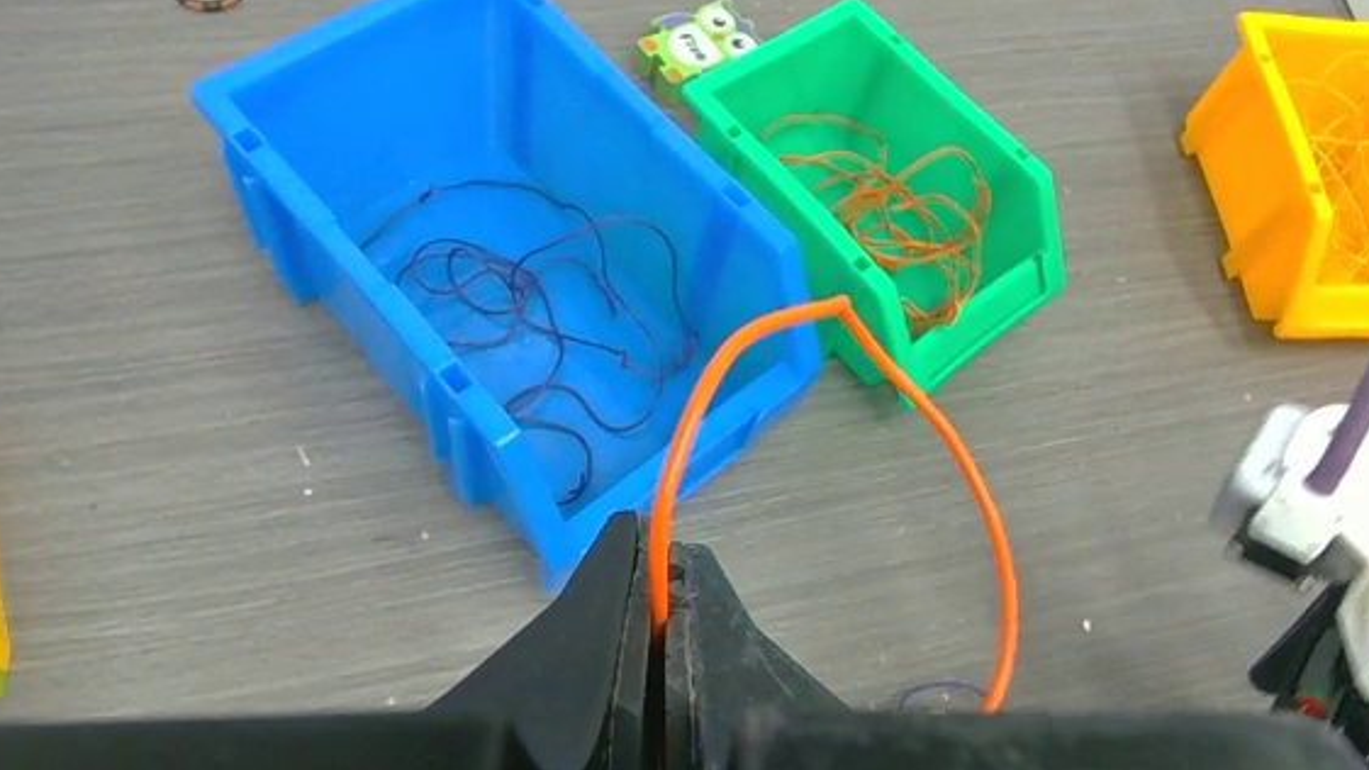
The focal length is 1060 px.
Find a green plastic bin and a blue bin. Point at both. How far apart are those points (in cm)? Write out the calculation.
Green plastic bin: pixel (836, 69), depth ≈ 54.5 cm
Blue bin: pixel (471, 181), depth ≈ 54.2 cm
Offset across the image ≈ 19.8 cm
Depth offset = 54.5 - 54.2 = 0.3 cm
Total distance = √(offset across the image² + depth offset²) = √(19.8² + 0.3²) = 19.8 cm
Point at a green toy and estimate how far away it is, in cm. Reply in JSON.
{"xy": [671, 40], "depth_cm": 59.0}
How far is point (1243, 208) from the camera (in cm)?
59.0
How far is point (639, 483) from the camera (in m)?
0.431
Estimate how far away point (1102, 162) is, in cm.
62.2
